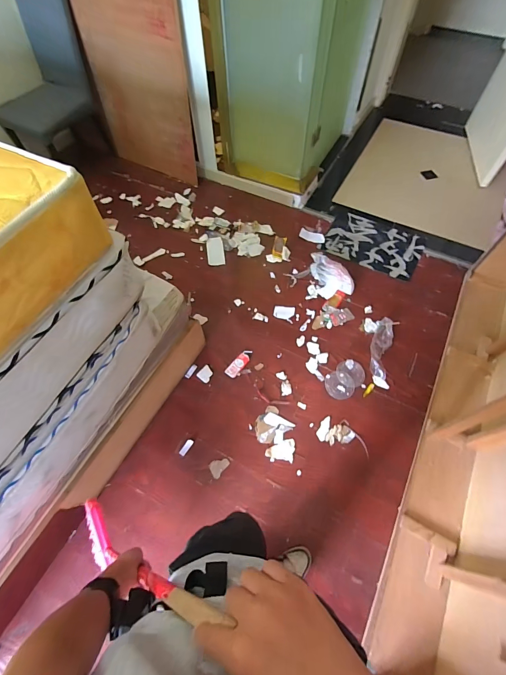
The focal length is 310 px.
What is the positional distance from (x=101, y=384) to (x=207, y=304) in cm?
88.3

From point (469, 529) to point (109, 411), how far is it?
1334mm

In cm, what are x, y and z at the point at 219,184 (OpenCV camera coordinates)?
(-24.0, -107.0, 220.1)

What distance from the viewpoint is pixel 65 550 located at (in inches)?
45.83

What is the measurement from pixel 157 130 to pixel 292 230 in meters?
1.18

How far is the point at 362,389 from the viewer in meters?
1.46

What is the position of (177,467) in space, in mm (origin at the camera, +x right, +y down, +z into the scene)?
(-321, 550, 1304)

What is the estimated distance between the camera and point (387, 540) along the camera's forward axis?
3.835 ft

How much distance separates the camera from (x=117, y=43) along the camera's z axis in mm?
1848

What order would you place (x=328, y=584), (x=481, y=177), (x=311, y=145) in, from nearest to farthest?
(x=328, y=584) < (x=311, y=145) < (x=481, y=177)

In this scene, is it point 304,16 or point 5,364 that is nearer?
point 5,364

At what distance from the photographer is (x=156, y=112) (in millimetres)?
2079

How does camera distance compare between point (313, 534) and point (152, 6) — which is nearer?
point (313, 534)

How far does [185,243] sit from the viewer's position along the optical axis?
75.88 inches

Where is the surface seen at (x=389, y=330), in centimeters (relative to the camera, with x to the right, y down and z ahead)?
(69.7, -3.7, 160.3)

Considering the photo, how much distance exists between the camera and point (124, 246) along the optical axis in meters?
0.83

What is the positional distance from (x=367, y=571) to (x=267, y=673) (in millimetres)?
1193

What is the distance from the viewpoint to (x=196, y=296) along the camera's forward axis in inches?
68.56

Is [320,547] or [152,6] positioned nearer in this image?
[320,547]

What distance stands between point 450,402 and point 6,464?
5.271 feet

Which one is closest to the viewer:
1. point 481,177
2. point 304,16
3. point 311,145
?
point 304,16

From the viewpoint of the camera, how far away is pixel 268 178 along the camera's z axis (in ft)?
6.89

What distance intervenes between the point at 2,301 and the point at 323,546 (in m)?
1.29
